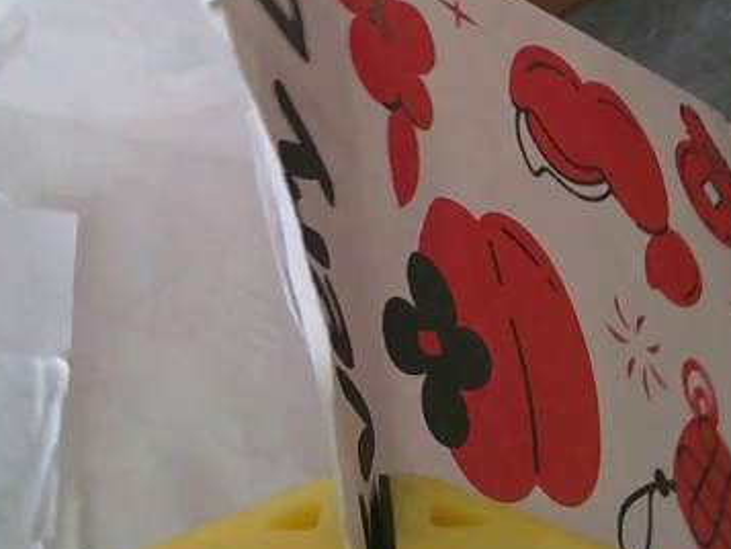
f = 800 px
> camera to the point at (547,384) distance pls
roughly 13.6 centimeters
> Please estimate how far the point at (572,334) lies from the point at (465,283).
roughly 2.9 centimeters
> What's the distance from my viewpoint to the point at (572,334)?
roughly 14.6 centimeters
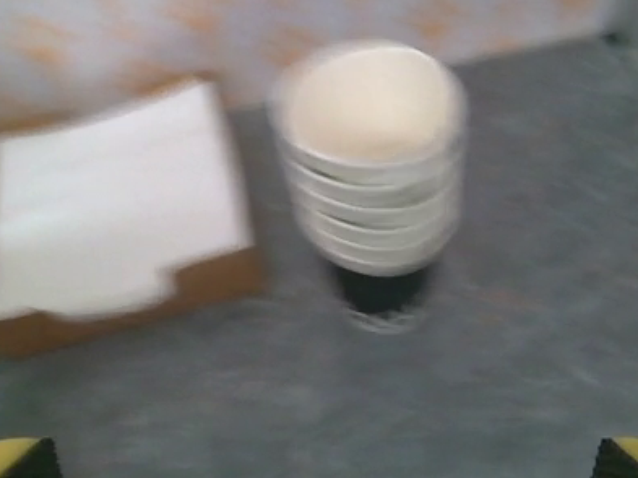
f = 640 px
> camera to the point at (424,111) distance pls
roughly 31.1 centimeters
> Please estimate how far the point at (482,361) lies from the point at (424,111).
roughly 19.9 centimeters
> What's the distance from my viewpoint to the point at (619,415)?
roughly 40.0 centimeters
